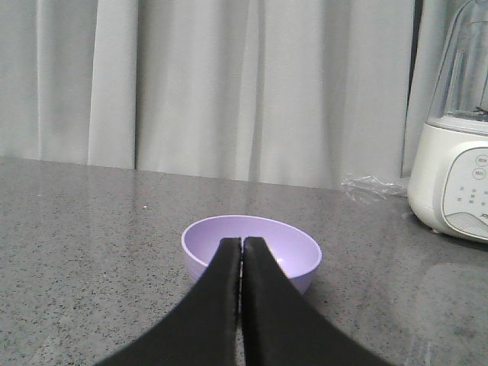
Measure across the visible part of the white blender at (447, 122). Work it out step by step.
Actual size ≈ 33.3 cm
Endpoints: (447, 35), (447, 234)
Size in pixels = 234 − 35 = 199 px
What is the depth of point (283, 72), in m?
0.760
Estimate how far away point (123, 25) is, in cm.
70.9
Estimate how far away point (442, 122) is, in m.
0.589
